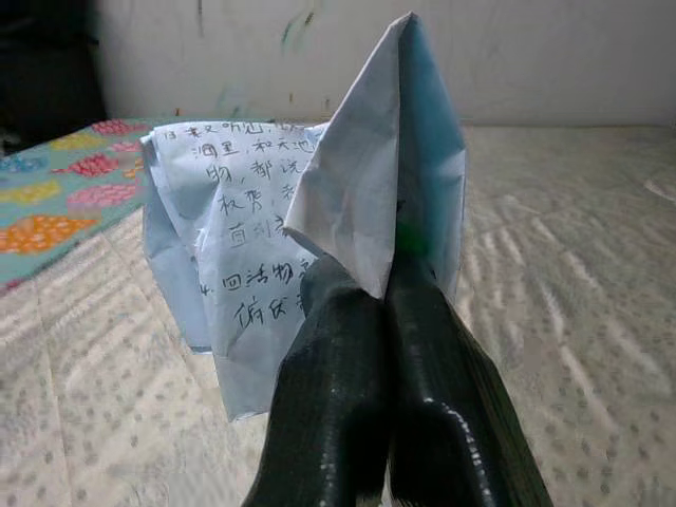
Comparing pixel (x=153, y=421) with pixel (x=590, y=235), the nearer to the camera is pixel (x=153, y=421).
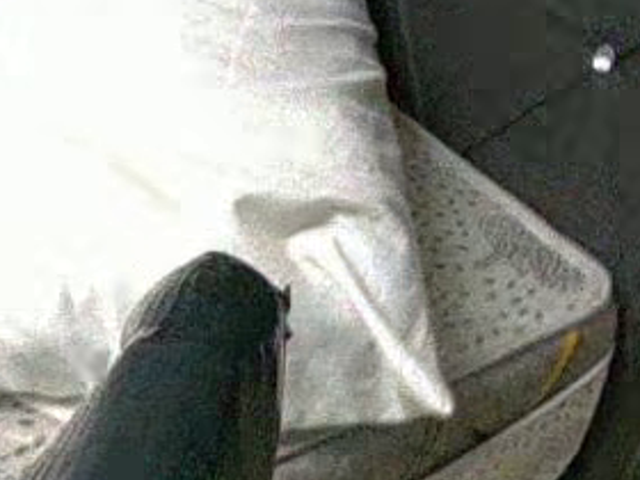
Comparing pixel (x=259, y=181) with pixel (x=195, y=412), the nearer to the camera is pixel (x=195, y=412).
